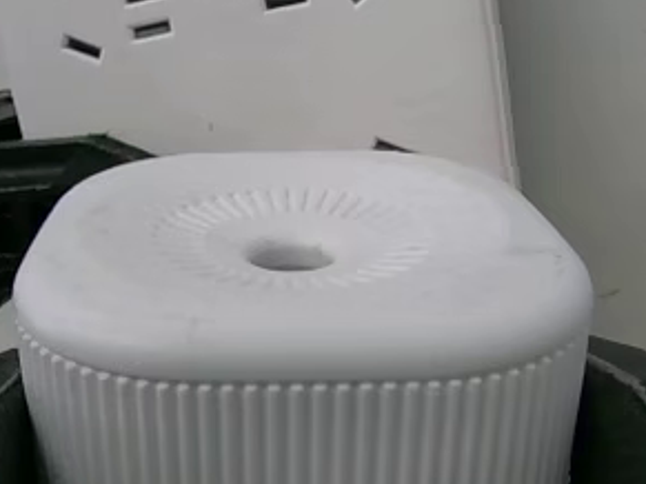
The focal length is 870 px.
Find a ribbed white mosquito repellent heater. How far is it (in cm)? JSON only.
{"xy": [300, 363], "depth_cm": 7.0}
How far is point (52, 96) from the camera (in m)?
0.179
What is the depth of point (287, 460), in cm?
7.3
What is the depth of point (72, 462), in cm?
7.9
